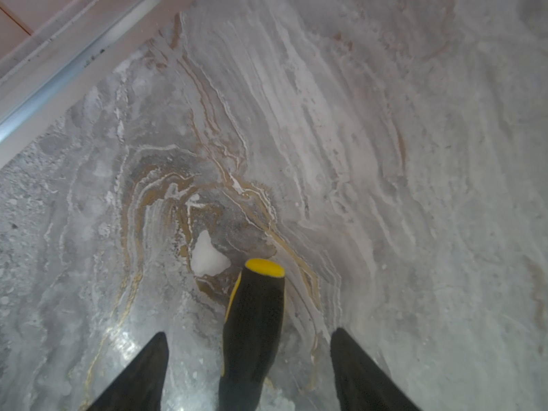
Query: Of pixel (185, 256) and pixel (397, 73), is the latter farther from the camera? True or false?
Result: true
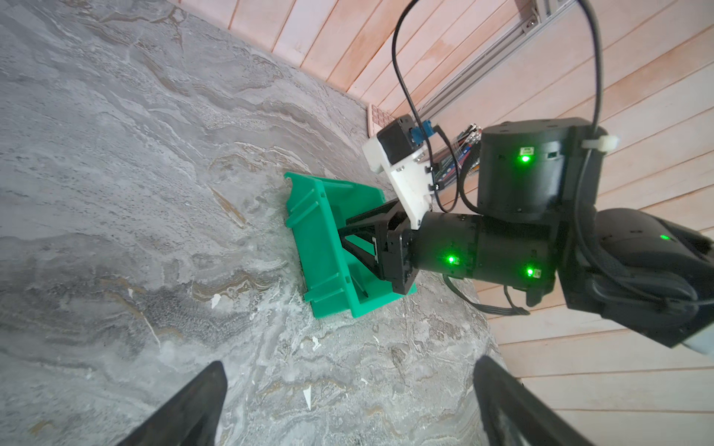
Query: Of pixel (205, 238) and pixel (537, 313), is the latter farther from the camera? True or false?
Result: true
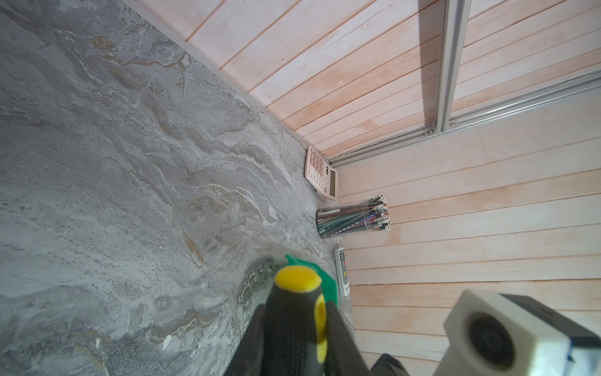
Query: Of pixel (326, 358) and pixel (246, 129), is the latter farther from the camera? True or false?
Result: true
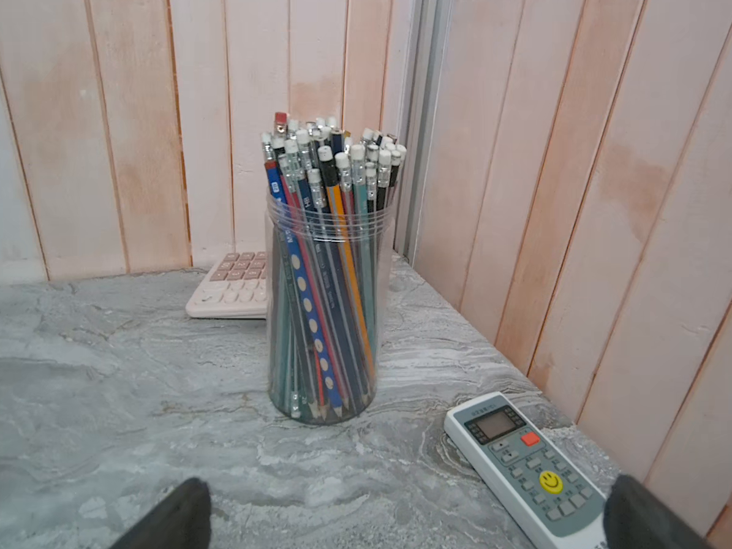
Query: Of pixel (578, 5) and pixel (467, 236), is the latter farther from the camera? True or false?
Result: true
